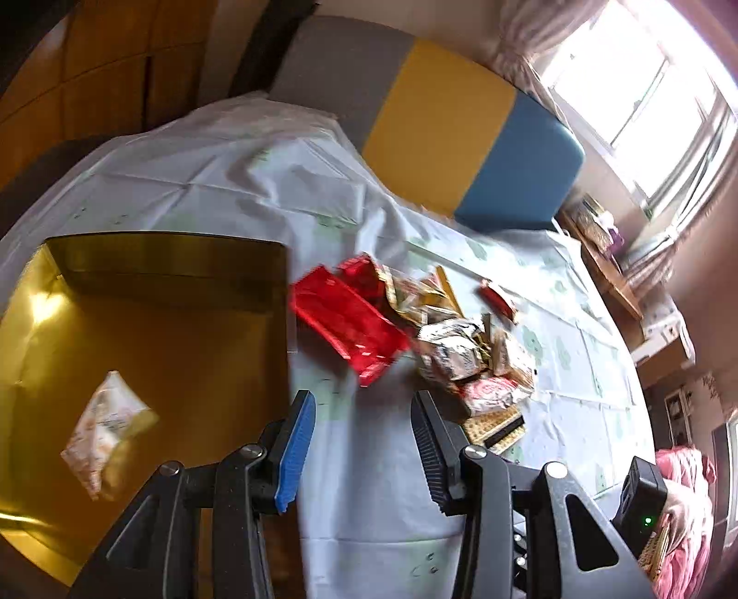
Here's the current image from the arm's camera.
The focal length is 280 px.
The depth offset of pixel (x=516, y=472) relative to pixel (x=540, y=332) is -32.4 centimeters.
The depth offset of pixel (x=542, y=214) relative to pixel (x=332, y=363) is 62.2 centimeters.
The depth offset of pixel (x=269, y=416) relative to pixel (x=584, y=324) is -29.7 centimeters.
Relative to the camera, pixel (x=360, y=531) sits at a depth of 16.4 centimeters.
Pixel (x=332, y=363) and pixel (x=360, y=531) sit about 13.8 centimeters from each other.
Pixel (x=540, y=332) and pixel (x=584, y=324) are 22.9 centimeters apart.
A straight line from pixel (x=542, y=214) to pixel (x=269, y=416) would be 110.8 centimeters long.
